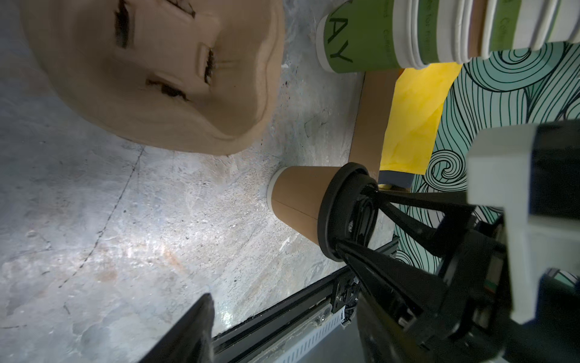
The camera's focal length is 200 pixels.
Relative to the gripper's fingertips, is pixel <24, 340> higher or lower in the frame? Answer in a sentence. In the frame, pixel <24, 340> appears lower than the gripper's fingertips.
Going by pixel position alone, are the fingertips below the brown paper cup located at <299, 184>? Yes.
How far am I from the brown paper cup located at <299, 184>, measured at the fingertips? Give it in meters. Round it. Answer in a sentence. I estimate 0.12 m.
